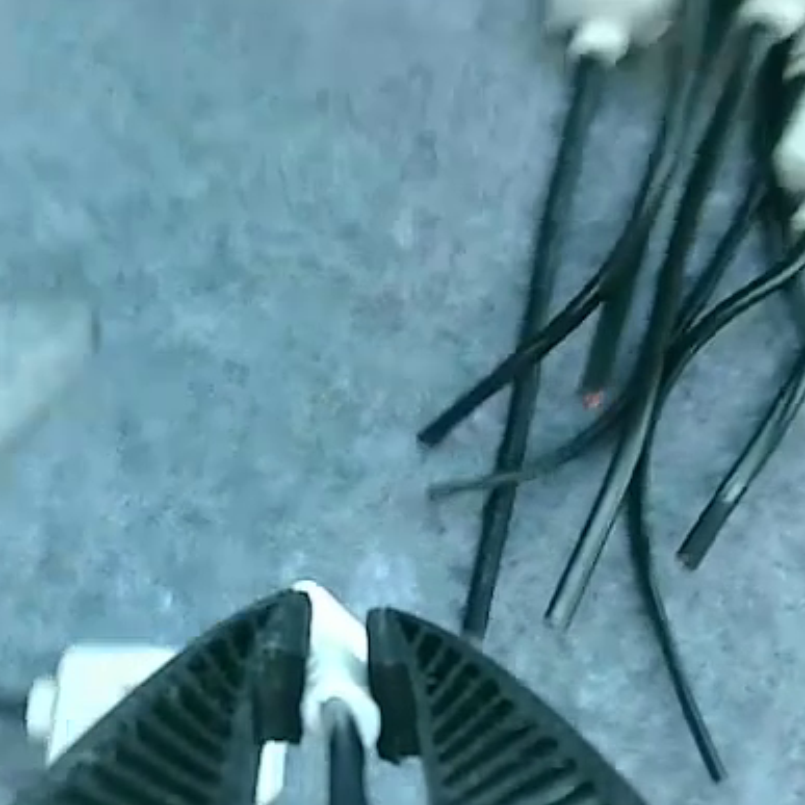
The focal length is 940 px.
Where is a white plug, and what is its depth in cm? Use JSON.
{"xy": [612, 1], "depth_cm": 20.2}
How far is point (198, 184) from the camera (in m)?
0.224
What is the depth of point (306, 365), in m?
0.219
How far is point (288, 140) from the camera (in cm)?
22.3
